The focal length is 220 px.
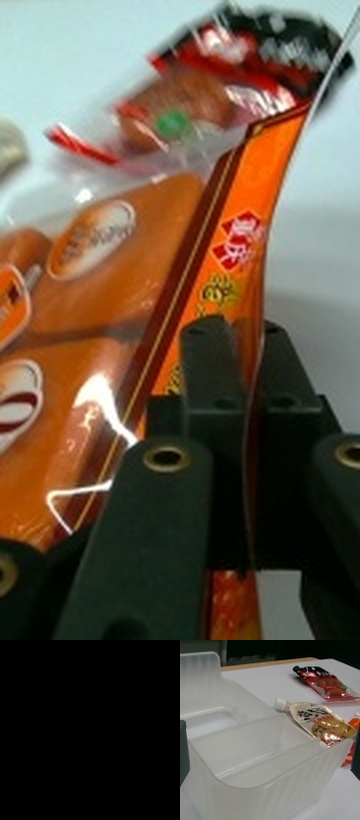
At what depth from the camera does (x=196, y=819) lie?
200 mm

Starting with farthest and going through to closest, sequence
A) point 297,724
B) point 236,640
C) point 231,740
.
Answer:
1. point 236,640
2. point 297,724
3. point 231,740

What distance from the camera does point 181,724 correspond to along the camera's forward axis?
93 millimetres

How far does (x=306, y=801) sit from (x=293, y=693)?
298mm

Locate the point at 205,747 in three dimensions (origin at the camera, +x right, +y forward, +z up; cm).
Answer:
(-6.3, 21.4, -1.7)

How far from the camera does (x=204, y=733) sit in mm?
311

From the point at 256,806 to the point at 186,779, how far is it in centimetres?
8.3

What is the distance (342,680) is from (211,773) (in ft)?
1.741

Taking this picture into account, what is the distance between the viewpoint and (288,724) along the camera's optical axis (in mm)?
267

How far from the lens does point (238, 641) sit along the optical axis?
96.08 inches

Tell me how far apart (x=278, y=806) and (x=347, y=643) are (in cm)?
130.6

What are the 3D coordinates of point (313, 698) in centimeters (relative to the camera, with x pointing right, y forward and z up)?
(8.9, 46.5, 6.5)

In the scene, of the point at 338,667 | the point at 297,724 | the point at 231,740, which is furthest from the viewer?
the point at 338,667

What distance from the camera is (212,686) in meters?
0.339

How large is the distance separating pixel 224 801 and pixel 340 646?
1.369m

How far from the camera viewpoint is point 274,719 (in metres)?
0.255

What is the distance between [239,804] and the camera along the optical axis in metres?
0.135

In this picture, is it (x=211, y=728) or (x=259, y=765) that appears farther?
(x=211, y=728)

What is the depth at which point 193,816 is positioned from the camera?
0.202 meters

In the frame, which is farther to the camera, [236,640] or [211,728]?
[236,640]

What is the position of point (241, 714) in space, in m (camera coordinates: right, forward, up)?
(-0.044, 0.334, 0.023)

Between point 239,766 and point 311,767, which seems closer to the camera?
point 311,767
